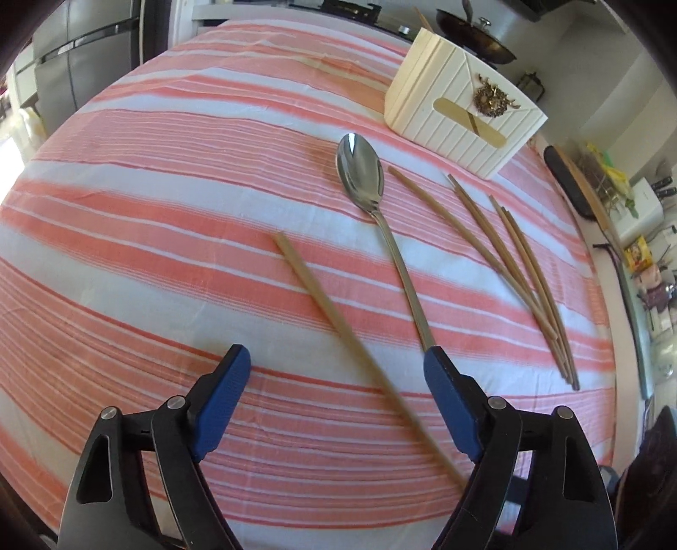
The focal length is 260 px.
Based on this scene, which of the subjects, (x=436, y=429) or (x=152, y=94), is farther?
(x=152, y=94)

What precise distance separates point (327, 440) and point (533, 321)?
214mm

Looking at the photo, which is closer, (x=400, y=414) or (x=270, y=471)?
(x=270, y=471)

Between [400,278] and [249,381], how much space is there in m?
0.109

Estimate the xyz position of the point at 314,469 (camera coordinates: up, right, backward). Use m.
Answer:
(-0.090, -0.010, -0.100)

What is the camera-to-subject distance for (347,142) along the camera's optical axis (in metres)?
0.177

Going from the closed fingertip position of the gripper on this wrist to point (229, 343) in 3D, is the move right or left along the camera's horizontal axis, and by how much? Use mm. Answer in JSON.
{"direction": "left", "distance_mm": 51}

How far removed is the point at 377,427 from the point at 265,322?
0.260 ft

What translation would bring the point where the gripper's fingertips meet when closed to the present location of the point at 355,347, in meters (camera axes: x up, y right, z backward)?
(-0.001, 0.010, -0.005)

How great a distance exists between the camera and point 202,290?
0.122 meters

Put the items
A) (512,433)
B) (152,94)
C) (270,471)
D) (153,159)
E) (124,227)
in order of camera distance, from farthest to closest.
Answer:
(152,94)
(153,159)
(124,227)
(270,471)
(512,433)

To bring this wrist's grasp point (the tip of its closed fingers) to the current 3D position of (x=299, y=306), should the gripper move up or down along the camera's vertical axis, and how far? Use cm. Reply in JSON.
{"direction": "up", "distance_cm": 2.1}

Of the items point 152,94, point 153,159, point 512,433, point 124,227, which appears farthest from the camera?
point 152,94

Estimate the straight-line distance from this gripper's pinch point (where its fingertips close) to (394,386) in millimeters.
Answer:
39

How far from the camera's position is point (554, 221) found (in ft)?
1.045

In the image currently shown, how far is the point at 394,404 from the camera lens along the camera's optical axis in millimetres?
127

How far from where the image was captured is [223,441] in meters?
0.094

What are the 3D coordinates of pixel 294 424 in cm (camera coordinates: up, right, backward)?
(-6.8, -2.0, -10.8)

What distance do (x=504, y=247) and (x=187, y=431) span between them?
0.273m

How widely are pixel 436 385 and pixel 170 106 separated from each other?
304mm

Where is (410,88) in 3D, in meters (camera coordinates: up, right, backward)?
(0.194, 0.075, -0.205)

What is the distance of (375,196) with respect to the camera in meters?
0.180

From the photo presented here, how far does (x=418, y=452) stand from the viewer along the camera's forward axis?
11.7cm

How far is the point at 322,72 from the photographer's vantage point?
0.909 feet

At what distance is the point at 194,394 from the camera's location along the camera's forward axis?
7.2cm

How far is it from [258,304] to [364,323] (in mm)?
58

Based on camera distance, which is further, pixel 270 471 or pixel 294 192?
pixel 294 192
